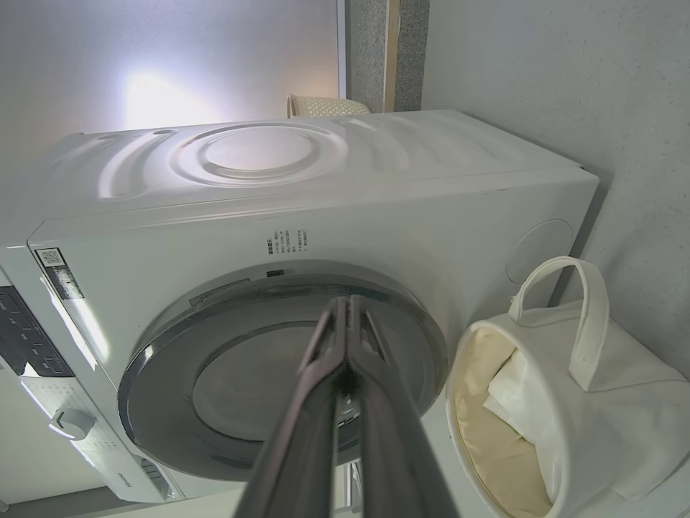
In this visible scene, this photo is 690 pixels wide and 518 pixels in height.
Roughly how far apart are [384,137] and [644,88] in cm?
37.0

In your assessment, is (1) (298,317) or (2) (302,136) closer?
(1) (298,317)

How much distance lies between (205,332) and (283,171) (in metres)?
0.23

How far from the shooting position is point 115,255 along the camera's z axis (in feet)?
1.30

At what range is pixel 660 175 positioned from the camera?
16.94 inches

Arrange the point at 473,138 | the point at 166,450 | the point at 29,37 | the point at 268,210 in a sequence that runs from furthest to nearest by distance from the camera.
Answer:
1. the point at 29,37
2. the point at 473,138
3. the point at 166,450
4. the point at 268,210

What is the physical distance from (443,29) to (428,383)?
3.047ft

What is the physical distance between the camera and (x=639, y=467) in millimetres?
367

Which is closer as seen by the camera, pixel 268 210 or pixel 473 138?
pixel 268 210

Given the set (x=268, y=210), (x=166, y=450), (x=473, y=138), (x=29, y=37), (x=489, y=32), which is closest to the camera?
(x=268, y=210)

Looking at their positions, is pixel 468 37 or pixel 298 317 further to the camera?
pixel 468 37

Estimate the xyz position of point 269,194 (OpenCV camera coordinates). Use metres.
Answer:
(-0.090, -0.076, 0.422)

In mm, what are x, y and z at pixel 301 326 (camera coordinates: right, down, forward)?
(-59, 90, 475)

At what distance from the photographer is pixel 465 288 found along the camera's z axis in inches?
20.51

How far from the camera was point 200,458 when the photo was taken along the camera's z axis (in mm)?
580

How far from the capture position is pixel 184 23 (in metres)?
1.03

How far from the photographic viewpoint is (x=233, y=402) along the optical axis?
1.854 ft

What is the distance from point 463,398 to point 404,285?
0.944ft

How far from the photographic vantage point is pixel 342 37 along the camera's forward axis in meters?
1.15

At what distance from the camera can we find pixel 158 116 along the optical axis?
113.5cm

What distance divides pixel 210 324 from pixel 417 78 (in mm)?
899

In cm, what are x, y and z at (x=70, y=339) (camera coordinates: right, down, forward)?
(-34.0, 10.0, 43.3)

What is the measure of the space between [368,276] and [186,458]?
1.426 feet
